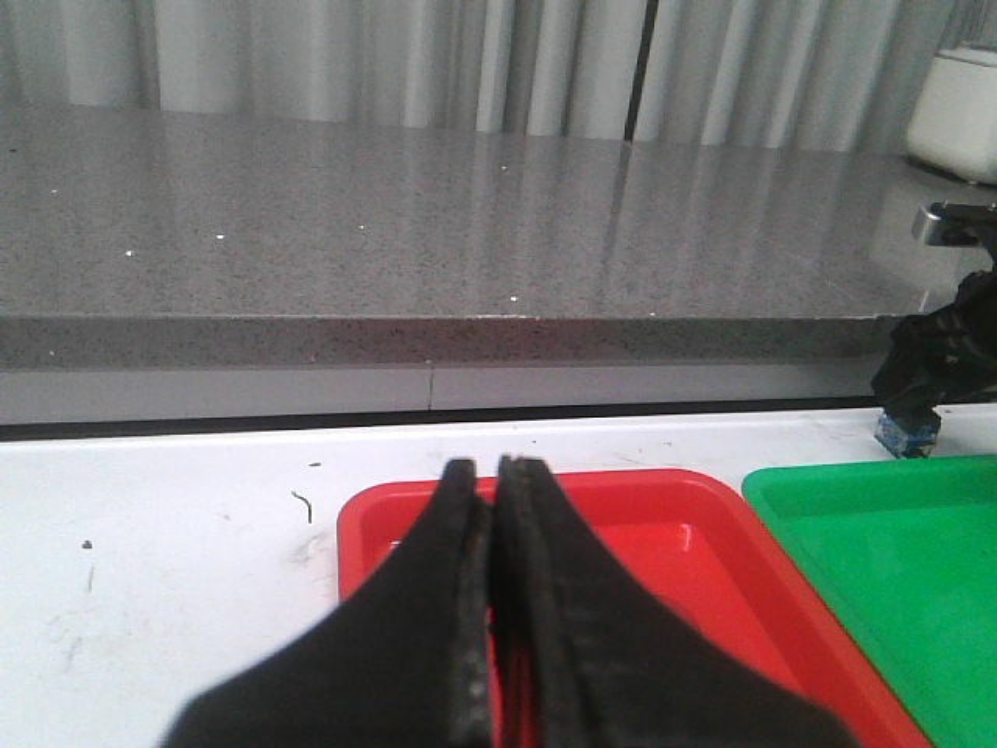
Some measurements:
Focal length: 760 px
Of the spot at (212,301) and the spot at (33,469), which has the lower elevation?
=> spot at (33,469)
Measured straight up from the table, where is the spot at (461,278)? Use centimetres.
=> 9.6
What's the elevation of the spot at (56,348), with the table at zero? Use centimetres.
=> 7.2
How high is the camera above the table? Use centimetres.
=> 33.8
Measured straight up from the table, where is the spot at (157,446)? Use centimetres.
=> 0.0
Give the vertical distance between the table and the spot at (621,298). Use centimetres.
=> 9.6
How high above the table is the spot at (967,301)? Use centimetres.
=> 15.3
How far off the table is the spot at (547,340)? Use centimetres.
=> 7.6
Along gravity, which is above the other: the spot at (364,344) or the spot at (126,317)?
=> spot at (126,317)
